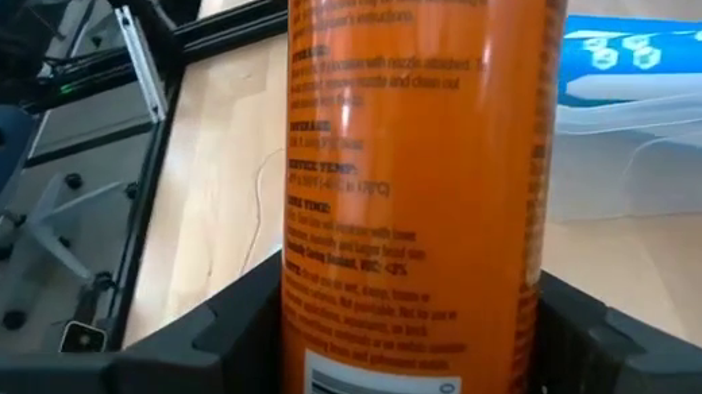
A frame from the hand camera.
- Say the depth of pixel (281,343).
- Approximately 7.7 cm.
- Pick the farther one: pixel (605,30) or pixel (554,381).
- Pixel (605,30).
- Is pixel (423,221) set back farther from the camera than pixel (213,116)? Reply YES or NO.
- NO.
